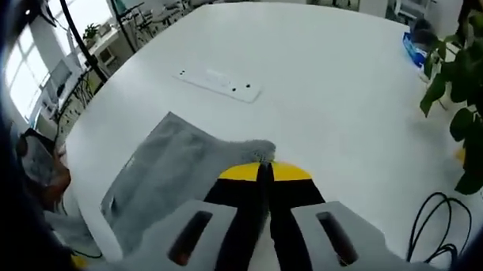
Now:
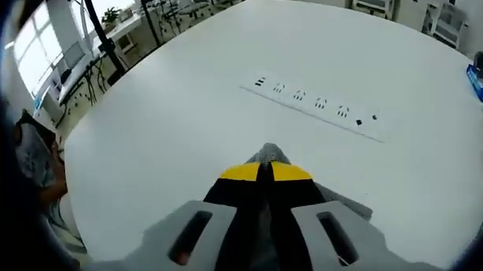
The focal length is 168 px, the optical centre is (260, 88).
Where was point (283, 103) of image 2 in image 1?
[191, 84]
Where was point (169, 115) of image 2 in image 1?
[133, 101]
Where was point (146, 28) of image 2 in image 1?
[123, 40]
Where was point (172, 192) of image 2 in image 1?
[130, 142]
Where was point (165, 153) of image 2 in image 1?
[129, 122]
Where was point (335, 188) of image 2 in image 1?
[207, 131]
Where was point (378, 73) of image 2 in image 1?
[272, 54]
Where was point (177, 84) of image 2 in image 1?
[139, 82]
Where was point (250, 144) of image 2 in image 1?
[169, 108]
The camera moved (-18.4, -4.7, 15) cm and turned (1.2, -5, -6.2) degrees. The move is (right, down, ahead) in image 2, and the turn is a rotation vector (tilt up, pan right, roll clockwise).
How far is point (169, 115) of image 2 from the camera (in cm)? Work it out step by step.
Same point in image 1: (133, 101)
Lens distortion: too large to triangulate
Estimated depth ~ 30.2 cm
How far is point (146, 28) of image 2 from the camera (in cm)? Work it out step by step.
Same point in image 1: (123, 40)
Lens distortion: too large to triangulate
Estimated depth ~ 183.5 cm
